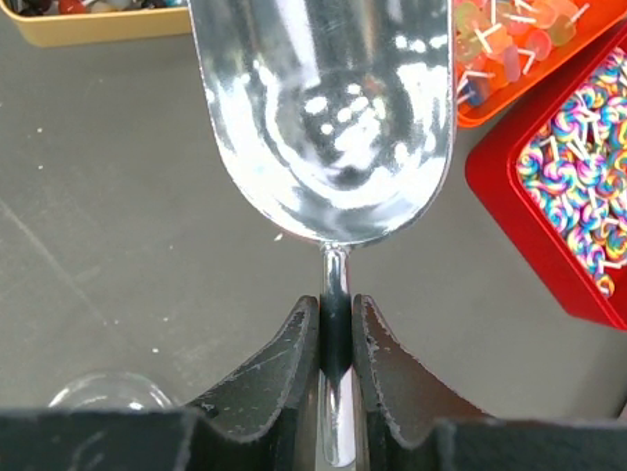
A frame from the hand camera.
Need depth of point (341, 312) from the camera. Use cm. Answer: 13.0
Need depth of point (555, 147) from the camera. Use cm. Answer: 40.9
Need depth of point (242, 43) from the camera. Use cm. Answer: 11.4
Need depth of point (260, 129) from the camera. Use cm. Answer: 12.0
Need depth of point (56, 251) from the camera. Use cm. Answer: 33.2
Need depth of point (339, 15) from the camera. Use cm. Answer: 10.9
